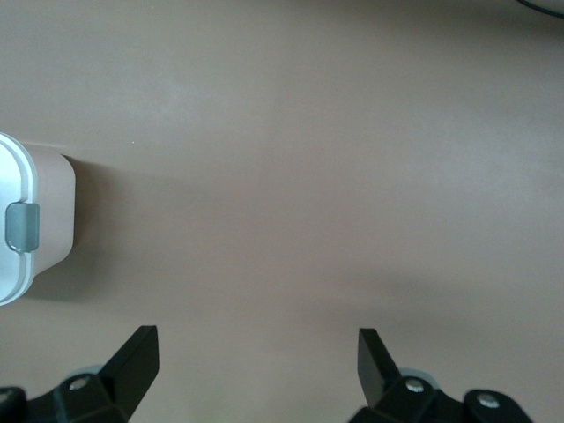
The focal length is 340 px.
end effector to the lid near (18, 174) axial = 0.283 meters
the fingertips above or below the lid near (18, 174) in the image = below
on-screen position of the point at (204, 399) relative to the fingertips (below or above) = below
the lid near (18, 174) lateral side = left
